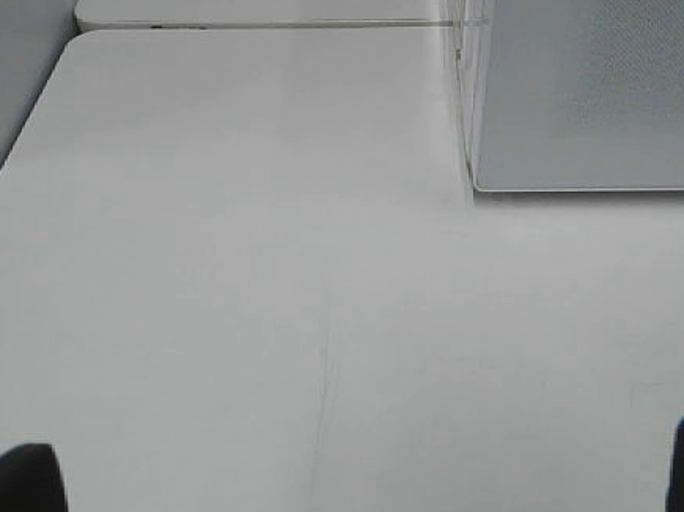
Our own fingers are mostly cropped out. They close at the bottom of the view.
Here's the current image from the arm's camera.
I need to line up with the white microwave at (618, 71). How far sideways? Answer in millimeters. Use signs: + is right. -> +150
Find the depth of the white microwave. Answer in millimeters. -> 458
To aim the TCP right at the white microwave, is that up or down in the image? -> up
